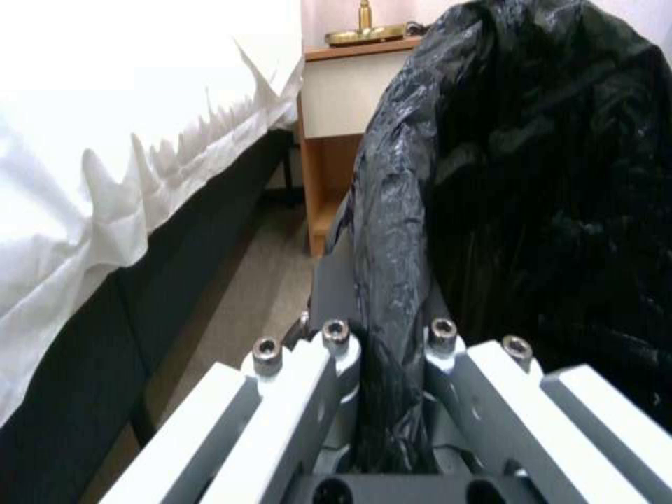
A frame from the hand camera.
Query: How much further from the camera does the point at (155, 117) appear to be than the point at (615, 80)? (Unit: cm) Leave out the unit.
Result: 20.9
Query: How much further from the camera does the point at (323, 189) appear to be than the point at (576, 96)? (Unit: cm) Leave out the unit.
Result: 106.9
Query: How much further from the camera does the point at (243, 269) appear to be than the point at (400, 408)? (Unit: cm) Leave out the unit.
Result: 100.0
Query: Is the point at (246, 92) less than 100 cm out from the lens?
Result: Yep
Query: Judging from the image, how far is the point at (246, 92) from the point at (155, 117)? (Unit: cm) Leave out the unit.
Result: 28.0
